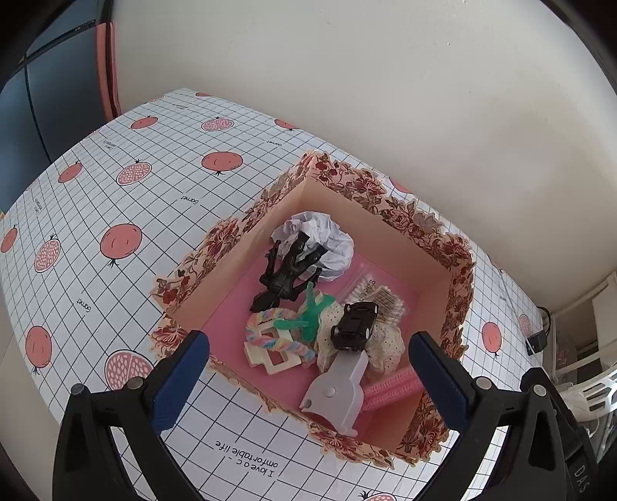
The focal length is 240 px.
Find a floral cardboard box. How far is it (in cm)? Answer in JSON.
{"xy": [390, 232], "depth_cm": 27.7}
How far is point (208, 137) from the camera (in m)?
0.39
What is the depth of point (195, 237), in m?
0.28
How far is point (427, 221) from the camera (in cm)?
23.9
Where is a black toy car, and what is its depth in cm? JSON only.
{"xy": [352, 333], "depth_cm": 20.3}
